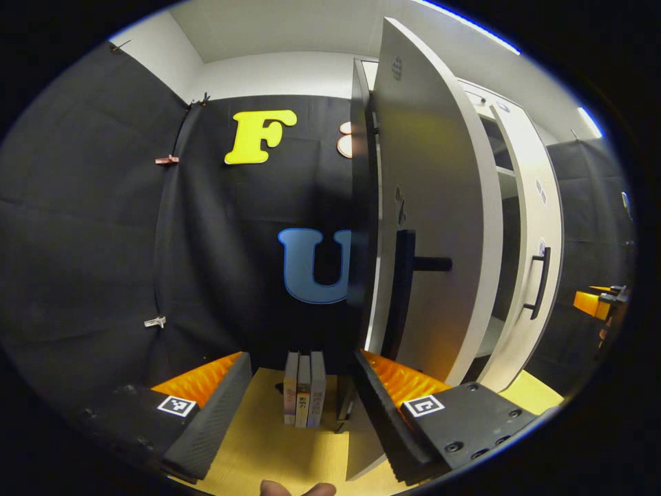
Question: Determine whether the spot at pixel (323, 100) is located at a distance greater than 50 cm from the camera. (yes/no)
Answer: yes

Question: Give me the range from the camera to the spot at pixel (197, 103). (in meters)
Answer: 0.770 m

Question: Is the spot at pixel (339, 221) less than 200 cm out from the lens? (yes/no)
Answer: yes

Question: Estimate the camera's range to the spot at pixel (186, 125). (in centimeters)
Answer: 74.1 cm

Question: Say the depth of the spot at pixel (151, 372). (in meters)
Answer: 0.494 m

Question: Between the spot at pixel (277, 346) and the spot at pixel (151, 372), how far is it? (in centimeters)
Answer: 56.0 cm

